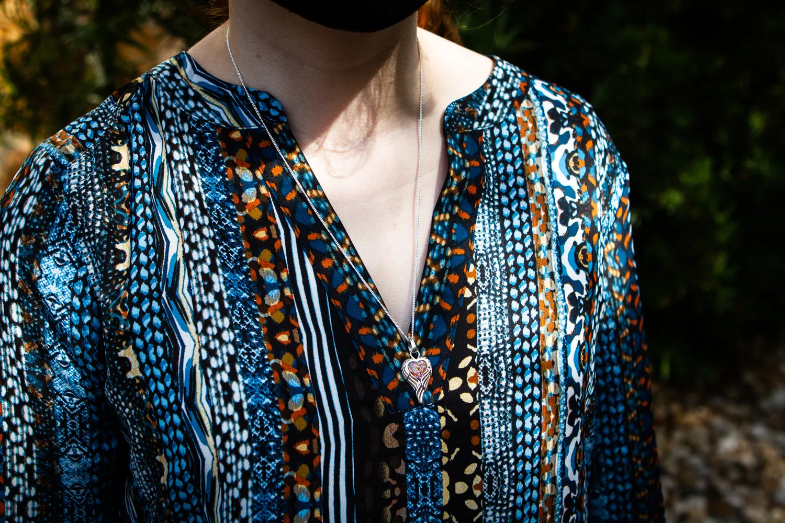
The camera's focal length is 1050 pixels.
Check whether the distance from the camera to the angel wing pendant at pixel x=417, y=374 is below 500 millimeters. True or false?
False
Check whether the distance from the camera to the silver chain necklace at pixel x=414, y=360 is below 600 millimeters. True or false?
False
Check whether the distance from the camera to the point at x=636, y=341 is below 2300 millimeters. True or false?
True
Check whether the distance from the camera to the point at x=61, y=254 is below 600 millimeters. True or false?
False
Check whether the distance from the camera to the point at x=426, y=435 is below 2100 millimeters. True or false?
True
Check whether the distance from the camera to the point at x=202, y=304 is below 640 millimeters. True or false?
False
